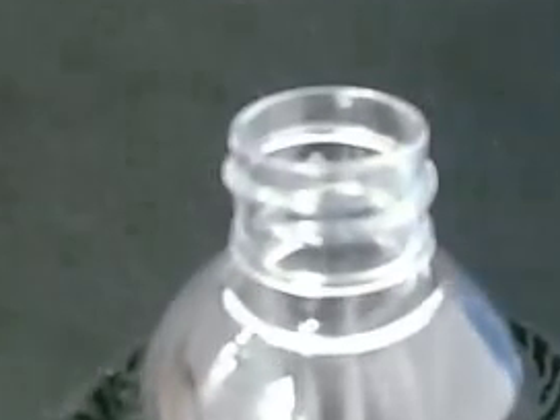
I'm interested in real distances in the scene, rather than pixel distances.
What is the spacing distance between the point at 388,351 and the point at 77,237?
149mm

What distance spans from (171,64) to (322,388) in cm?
15.1

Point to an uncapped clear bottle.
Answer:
[330,276]

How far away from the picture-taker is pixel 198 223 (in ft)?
0.80

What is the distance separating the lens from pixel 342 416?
105 mm

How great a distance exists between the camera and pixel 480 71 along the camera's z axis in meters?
0.25

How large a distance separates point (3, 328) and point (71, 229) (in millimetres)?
29

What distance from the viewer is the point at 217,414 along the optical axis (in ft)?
0.35

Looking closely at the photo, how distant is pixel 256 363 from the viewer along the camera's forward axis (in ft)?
0.35

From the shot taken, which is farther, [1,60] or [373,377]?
[1,60]

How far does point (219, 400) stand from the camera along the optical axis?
10.8 cm

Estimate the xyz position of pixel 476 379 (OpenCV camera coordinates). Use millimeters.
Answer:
(23, 20, 107)

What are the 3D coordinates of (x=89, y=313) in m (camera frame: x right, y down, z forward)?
(-0.048, 0.026, 0.241)

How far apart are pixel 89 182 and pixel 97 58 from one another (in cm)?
3.1

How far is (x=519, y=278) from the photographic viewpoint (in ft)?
0.83

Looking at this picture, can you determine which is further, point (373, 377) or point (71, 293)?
point (71, 293)

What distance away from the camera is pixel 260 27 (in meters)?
0.24
